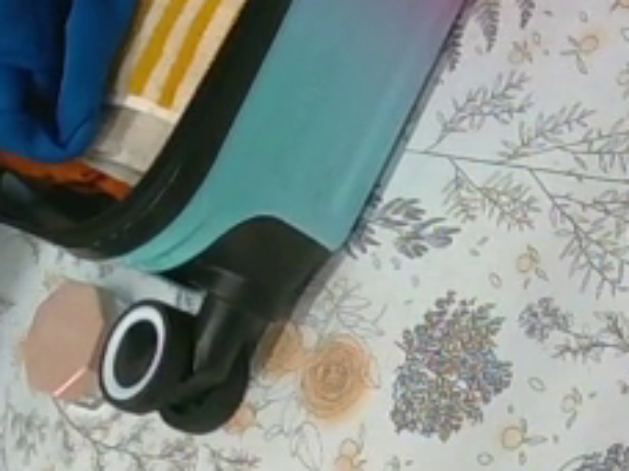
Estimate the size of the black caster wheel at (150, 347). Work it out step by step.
Real size: about 5.0 cm
Edges: (129, 412), (164, 307)
Size in the image = sqrt((164 - 129)^2 + (412 - 307)^2) = 111 px
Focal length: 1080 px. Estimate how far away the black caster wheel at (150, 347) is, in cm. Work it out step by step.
Depth = focal length * real size / size in the image = 1080 * 5.0 / 111 = 48.6 cm
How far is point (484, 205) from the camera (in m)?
0.456
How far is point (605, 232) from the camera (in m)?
0.413
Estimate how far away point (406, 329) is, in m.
0.464
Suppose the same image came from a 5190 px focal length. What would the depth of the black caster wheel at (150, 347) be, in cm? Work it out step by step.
Depth = focal length * real size / size in the image = 5190 * 5.0 / 111 = 233.8 cm
